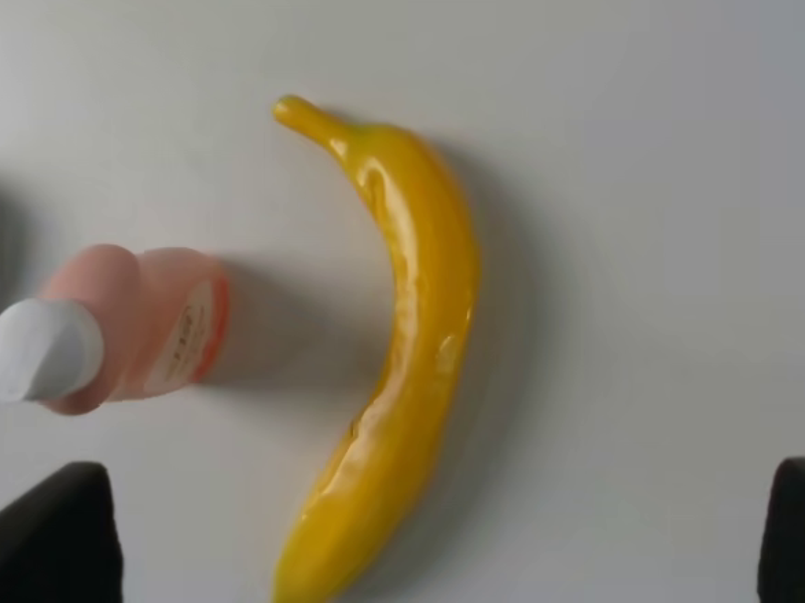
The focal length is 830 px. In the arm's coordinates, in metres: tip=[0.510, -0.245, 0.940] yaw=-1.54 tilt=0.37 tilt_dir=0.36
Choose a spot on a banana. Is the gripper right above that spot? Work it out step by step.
Banana: pixel (416, 313)
Spot straight below the gripper: (464, 332)
Offset right in the picture ≈ -0.018 m
Offset up in the picture ≈ 0.008 m
Picture right, in the arm's axes = (cos(yaw), sin(yaw)) = (cos(-1.54), sin(-1.54)) = (0.031, -1.000)
Picture up, in the arm's axes = (-sin(yaw), cos(yaw)) = (1.000, 0.031)
Move = offset right · picture right + offset up · picture up = -0.018 · (0.031, -1.000) + 0.008 · (1.000, 0.031) = (0.007, 0.018) m
New position = tip + move = (0.510, -0.245) + (0.007, 0.018) = (0.517, -0.227) m
Distance to move = √(0.007² + 0.018²) = 0.019 m
Lined up (within 0.02 m)? 0.019 < 0.02, so yes
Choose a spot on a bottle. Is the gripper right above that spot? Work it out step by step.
Bottle: pixel (121, 327)
Spot straight below the gripper: (464, 332)
Offset right in the picture ≈ -0.099 m
Offset up in the picture ≈ 0.008 m
Picture right, in the arm's axes = (cos(yaw), sin(yaw)) = (cos(-1.54), sin(-1.54)) = (0.031, -1.000)
Picture up, in the arm's axes = (-sin(yaw), cos(yaw)) = (1.000, 0.031)
Move = offset right · picture right + offset up · picture up = -0.099 · (0.031, -1.000) + 0.008 · (1.000, 0.031) = (0.005, 0.099) m
New position = tip + move = (0.510, -0.245) + (0.005, 0.099) = (0.515, -0.146) m
Distance to move = √(0.005² + 0.099²) = 0.099 m
Lined up (within 0.02 m)? 0.099 ≥ 0.02, so no
